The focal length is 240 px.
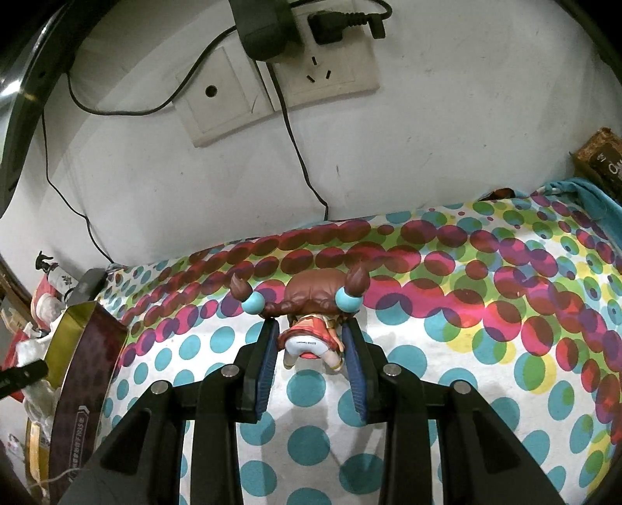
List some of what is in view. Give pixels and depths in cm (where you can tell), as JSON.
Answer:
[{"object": "book", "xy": [603, 159]}, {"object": "small figurine", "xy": [307, 307], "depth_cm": 10.4}, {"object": "dotted tablecloth", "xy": [467, 311], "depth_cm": 12.6}, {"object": "tin box", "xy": [82, 350]}]

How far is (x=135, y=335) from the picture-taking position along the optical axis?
0.683 feet

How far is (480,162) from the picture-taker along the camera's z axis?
0.552ft

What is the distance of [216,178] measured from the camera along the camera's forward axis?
0.212 metres

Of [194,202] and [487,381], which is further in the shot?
[194,202]

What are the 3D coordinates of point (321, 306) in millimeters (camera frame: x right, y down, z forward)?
(5, 18, 102)

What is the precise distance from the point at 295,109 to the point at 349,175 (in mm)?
75

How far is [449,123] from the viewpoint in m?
0.150

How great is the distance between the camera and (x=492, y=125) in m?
0.140

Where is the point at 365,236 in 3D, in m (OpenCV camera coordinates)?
(0.048, -0.024, 0.203)

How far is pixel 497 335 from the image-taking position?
0.349ft

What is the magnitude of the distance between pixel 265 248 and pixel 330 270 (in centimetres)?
13.6

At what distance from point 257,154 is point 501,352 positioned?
0.236 meters

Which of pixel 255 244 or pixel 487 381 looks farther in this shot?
pixel 255 244

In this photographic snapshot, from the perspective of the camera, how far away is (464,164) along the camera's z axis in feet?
0.570

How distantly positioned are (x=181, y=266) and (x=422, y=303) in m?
0.268

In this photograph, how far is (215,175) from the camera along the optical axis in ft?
0.688

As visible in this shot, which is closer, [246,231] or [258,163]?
[258,163]
